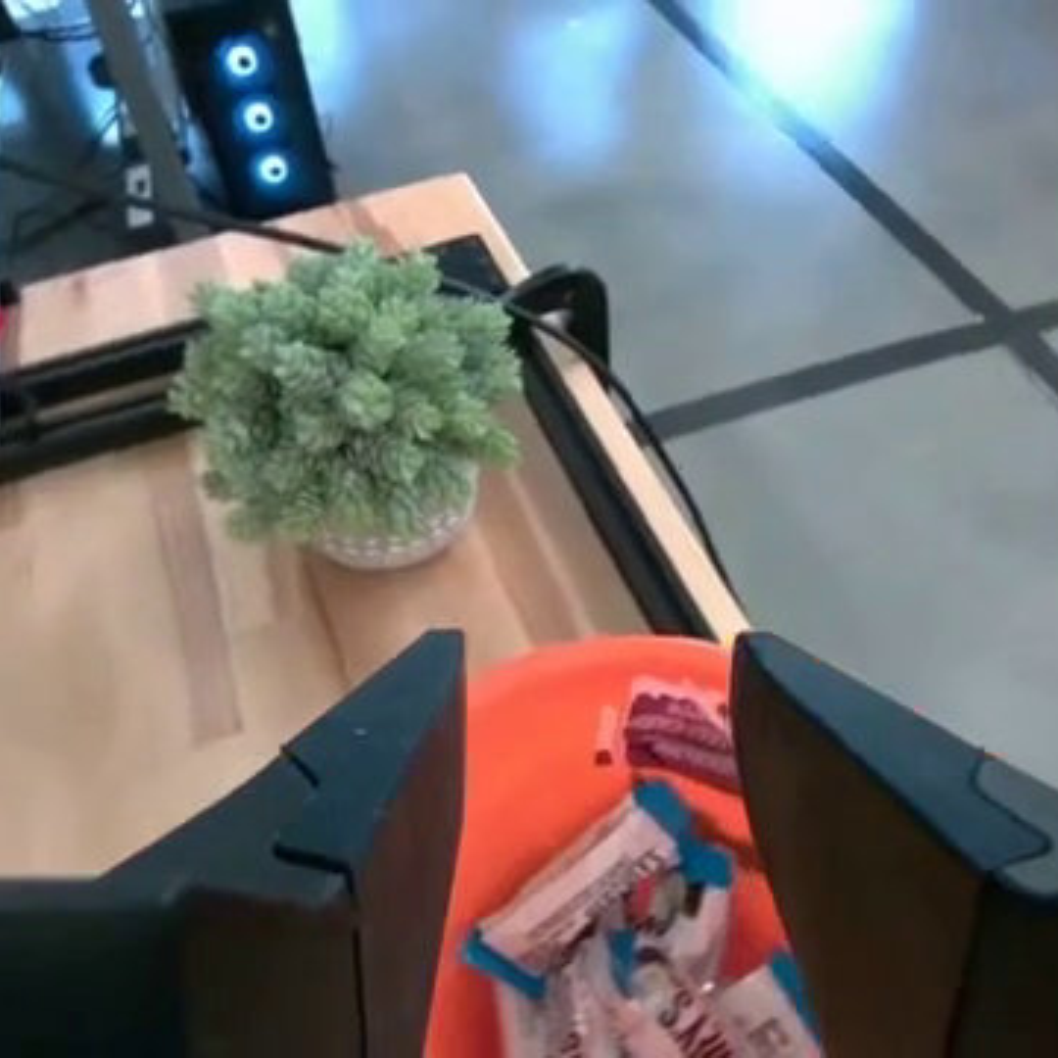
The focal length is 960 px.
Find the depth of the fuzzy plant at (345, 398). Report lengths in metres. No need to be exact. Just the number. 0.37
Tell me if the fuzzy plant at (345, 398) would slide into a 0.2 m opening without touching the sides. yes
